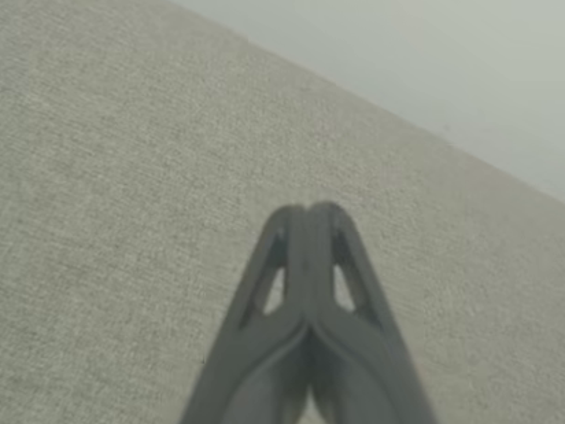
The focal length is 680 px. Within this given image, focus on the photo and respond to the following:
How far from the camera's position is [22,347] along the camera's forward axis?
21.3cm

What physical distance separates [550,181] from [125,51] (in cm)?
54.0

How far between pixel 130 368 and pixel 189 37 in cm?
25.4

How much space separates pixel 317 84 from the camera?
46.3 cm

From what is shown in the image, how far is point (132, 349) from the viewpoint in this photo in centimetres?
23.0

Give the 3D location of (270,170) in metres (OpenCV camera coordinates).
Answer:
(-0.005, -0.022, 0.340)

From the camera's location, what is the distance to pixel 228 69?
16.23 inches

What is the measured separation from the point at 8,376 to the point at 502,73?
1.905 ft

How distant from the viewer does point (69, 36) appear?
0.35m

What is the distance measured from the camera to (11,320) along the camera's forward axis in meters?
0.22

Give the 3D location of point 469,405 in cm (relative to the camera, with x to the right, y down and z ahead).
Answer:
(8.0, 8.2, 28.7)

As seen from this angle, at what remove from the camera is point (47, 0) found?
0.37m

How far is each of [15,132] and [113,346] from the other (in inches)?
4.06

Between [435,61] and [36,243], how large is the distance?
0.51 m

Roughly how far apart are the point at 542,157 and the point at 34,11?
557 millimetres

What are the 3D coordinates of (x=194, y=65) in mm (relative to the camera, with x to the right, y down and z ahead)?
(-51, -86, 392)

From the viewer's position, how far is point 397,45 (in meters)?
0.65

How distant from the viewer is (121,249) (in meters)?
0.26
